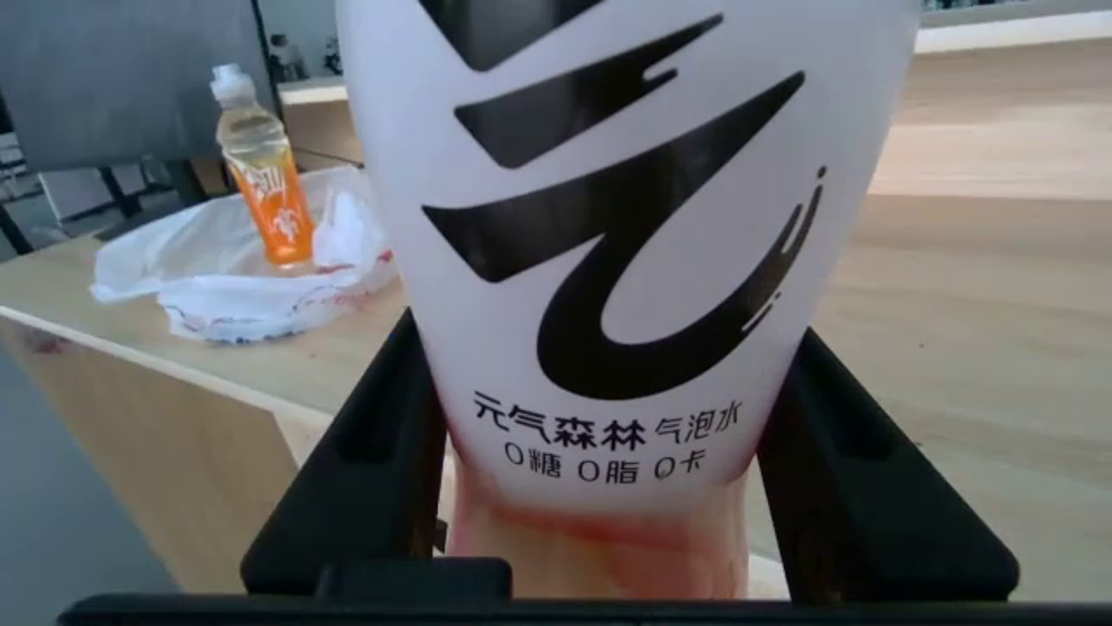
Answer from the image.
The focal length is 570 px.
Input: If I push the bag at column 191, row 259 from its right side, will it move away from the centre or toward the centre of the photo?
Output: Away from the centre.
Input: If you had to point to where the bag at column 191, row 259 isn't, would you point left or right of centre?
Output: Right.
